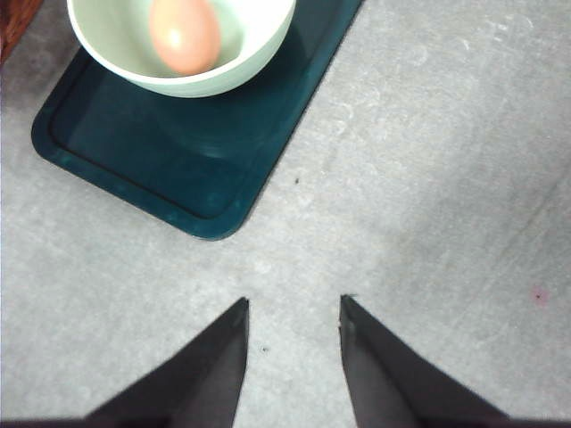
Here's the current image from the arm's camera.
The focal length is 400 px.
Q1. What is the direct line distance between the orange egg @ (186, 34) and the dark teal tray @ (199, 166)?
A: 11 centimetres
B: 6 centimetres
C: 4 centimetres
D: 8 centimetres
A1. D: 8 centimetres

